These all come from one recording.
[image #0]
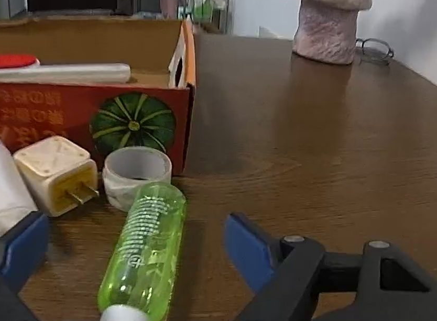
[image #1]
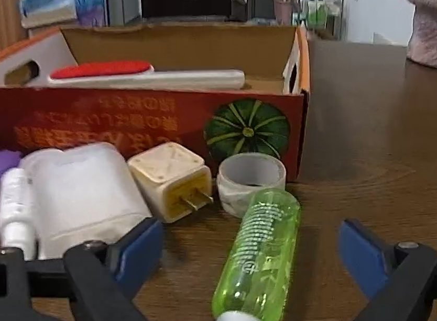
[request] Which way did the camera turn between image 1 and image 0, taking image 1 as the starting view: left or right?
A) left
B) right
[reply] B)
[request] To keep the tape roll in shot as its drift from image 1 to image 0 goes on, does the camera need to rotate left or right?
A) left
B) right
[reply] A)
